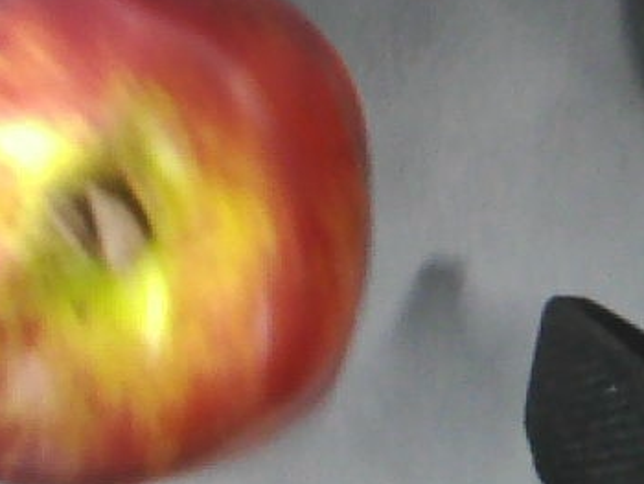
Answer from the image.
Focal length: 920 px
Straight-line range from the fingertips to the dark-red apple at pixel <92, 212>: 0.03 meters.
